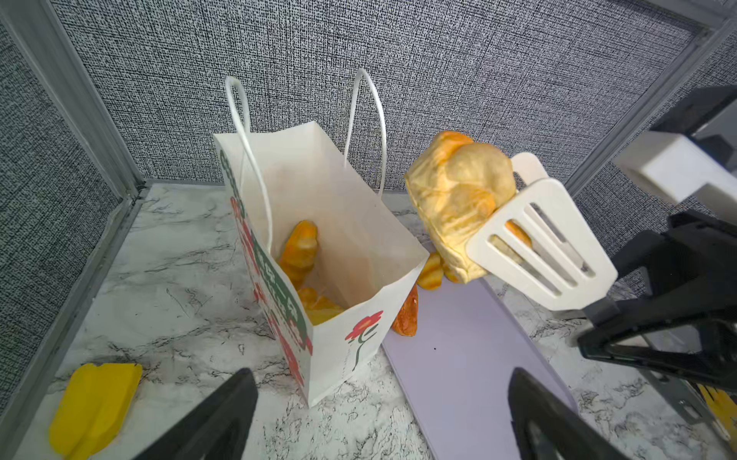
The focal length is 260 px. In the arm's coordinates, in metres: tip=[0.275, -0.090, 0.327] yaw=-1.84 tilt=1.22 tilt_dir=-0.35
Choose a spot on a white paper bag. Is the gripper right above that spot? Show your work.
White paper bag: at (293, 181)
Spot straight below the gripper: (321, 458)
Error right in the image ≈ -0.086 m
Error up in the image ≈ 0.256 m
Image right, in the arm's axes = (cos(yaw), sin(yaw)) = (cos(-1.84), sin(-1.84)) = (-0.266, -0.964)
Image up, in the arm's axes = (-sin(yaw), cos(yaw)) = (0.964, -0.266)
Move = error right × image right + error up × image up = -0.086 × (-0.266, -0.964) + 0.256 × (0.964, -0.266) = (0.270, 0.015) m
New position = tip + move = (0.275, -0.090) + (0.270, 0.015) = (0.545, -0.075) m
Length of the move = √(0.270² + 0.015²) = 0.270 m
Lined up (within 0.02 m)? 0.270 ≥ 0.02, so no
